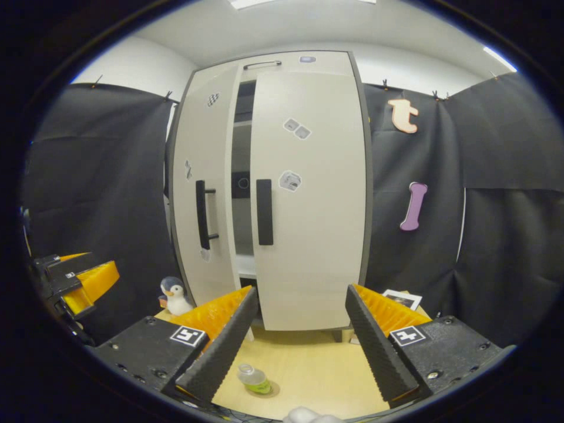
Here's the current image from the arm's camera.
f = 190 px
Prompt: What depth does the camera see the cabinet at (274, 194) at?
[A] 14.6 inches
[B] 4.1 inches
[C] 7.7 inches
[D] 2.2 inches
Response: [A]

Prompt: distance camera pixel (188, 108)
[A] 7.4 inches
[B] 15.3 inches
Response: [B]

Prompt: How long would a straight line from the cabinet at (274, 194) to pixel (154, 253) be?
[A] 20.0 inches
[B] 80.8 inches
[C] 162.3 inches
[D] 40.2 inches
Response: [D]

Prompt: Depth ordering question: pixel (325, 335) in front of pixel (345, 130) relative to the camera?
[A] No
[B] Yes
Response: [A]

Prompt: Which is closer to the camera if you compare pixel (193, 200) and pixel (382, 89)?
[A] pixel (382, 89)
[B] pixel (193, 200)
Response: [B]

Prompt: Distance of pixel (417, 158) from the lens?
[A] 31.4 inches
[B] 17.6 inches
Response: [A]

